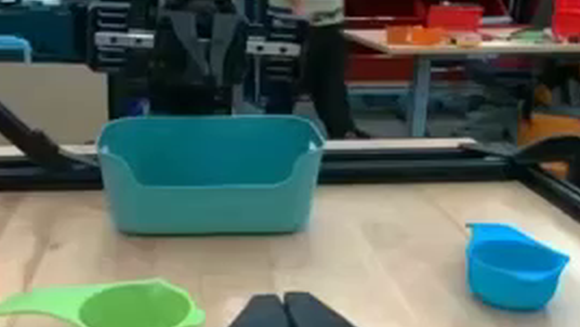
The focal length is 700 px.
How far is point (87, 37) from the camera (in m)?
0.58
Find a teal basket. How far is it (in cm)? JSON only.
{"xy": [198, 161], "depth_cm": 66.7}
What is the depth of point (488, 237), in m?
0.53
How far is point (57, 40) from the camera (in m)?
2.43
